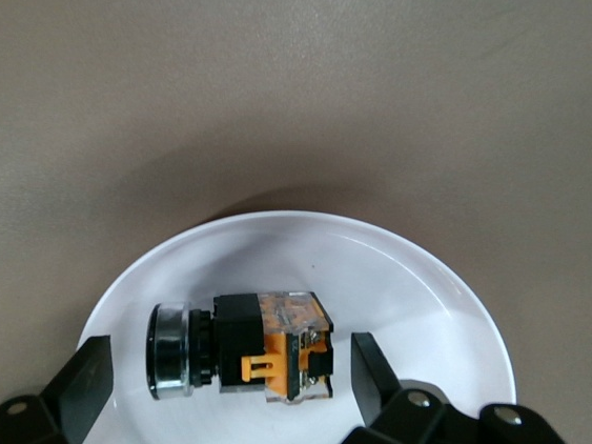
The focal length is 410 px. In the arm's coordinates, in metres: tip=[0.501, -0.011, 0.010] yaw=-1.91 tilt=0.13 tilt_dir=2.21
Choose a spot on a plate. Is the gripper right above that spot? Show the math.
Plate: pixel (375, 281)
Going straight down, the gripper lands at: (231, 341)
Error right in the picture: about 0.060 m
Error up in the picture: about 0.018 m
Picture right, in the arm's axes = (cos(yaw), sin(yaw)) = (cos(-1.91), sin(-1.91)) = (-0.333, -0.943)
Picture up, in the arm's axes = (-sin(yaw), cos(yaw)) = (0.943, -0.333)
Move = error right * picture right + error up * picture up = 0.060 * (-0.333, -0.943) + 0.018 * (0.943, -0.333) = (-0.003, -0.063) m
New position = tip + move = (0.501, -0.011) + (-0.003, -0.063) = (0.498, -0.074) m
Distance to move = sqrt((-0.003)^2 + (-0.063)^2) = 0.063 m
Lined up (within 0.02 m)? 0.063 >= 0.02, so no
